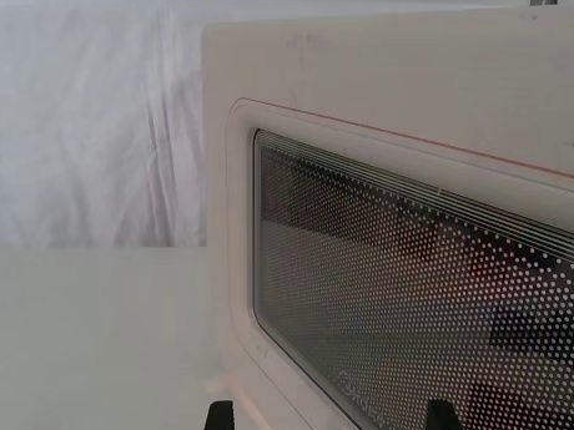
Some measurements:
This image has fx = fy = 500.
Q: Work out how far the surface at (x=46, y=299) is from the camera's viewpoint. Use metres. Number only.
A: 0.495
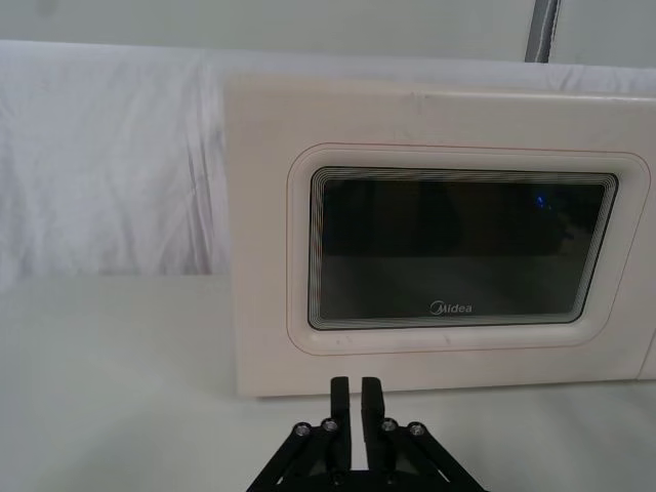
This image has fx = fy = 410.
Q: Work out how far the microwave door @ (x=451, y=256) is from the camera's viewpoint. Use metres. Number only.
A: 0.303
